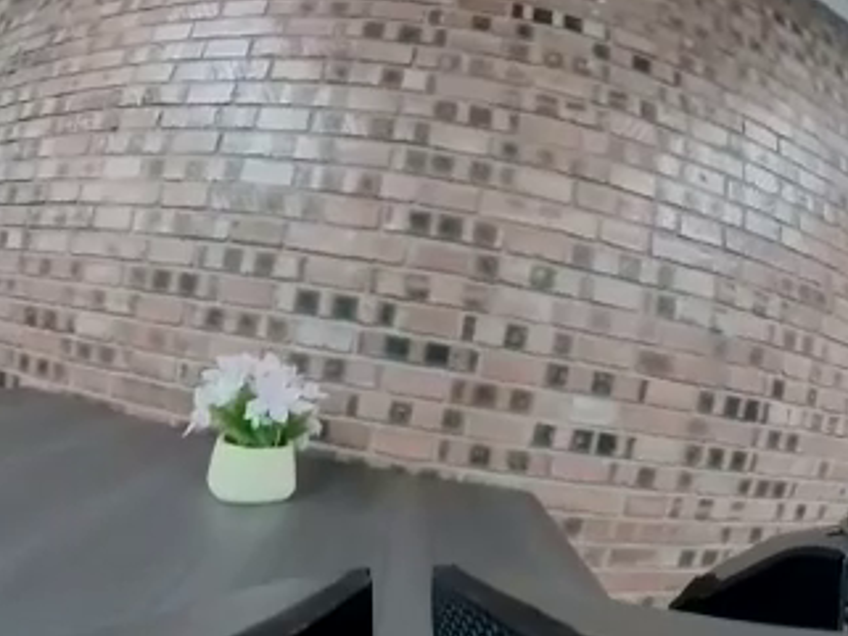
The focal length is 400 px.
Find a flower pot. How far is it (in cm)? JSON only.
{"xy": [241, 473], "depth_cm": 50.0}
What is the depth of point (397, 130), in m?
0.71
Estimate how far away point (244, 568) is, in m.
0.37
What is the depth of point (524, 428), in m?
0.75
